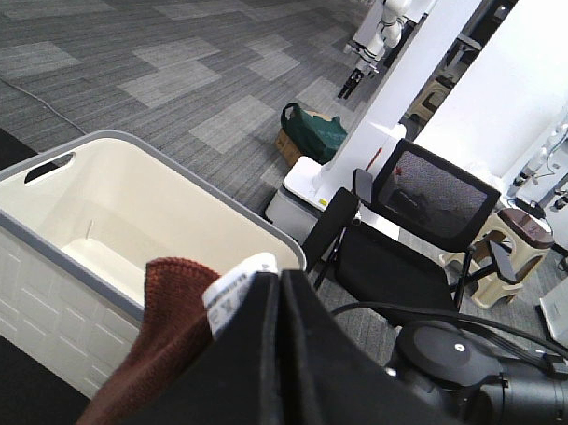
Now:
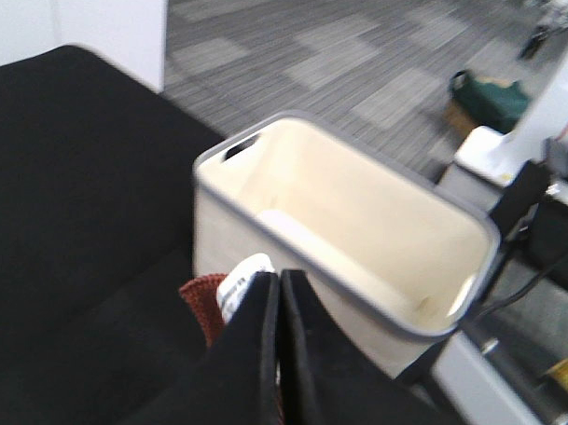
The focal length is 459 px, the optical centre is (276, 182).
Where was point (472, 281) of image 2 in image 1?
hidden
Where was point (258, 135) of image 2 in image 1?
[72, 154]
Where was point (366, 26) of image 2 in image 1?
[208, 50]
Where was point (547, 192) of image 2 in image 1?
[356, 217]
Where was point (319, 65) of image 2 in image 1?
[158, 83]
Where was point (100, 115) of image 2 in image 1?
out of view
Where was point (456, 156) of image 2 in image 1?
[283, 182]
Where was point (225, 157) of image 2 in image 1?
[27, 178]
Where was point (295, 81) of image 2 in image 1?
[131, 97]
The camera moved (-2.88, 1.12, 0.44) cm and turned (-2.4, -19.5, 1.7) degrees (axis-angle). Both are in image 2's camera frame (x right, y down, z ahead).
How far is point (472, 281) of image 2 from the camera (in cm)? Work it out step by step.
In image 1: hidden, so can't triangulate
Estimated depth ≈ 56.7 cm
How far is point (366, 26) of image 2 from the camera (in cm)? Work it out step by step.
In image 1: (208, 50)
Lens distortion: small
Without the rotation = (208, 50) rotated by (2.4, 19.5, -1.7) degrees = (362, 28)
Shift in x = 362 − 366 = -4 px, too small to triangulate
Estimated depth ≈ 375.3 cm
